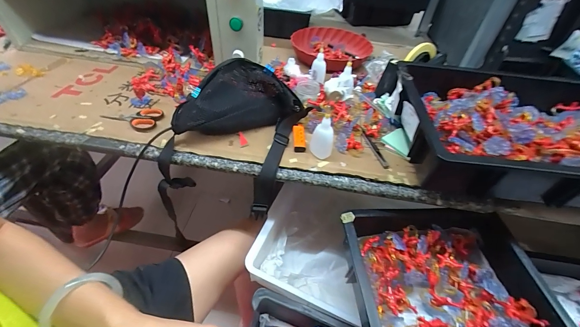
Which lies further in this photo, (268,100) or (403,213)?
(268,100)

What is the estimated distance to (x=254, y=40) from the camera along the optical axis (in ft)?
2.209

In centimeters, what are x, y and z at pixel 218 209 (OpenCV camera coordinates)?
(-37.3, 24.1, 135.9)

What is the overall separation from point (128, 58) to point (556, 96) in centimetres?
109.4

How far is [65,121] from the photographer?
0.547m

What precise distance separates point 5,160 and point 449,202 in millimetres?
997

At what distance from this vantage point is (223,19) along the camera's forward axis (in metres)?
0.627

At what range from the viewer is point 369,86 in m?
0.694

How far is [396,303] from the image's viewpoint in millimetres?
451

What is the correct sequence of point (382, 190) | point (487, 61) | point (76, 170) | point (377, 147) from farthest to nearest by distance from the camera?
point (76, 170) → point (487, 61) → point (377, 147) → point (382, 190)

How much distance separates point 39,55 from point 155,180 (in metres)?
0.618

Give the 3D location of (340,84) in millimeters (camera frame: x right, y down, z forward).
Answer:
(116, -182, 603)

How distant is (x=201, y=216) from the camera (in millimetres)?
1363

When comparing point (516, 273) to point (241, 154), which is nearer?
point (241, 154)

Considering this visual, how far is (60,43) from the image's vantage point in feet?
2.566

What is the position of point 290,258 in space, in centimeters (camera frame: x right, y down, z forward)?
(0.2, 22.1, 60.6)

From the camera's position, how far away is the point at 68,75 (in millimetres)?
681

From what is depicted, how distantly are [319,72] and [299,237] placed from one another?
1.435 ft

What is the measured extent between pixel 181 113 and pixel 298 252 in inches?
15.77

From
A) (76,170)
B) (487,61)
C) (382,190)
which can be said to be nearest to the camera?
(382,190)

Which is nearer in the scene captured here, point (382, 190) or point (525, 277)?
point (382, 190)

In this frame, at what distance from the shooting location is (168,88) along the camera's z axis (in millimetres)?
634

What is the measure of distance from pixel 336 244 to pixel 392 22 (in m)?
1.044
